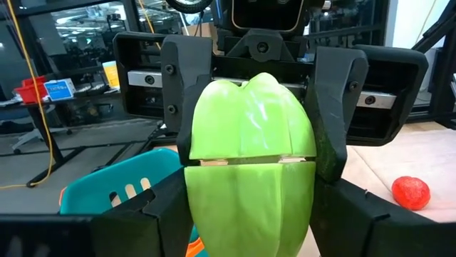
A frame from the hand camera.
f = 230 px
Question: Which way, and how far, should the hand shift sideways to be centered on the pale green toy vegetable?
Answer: left: 0.003 meters

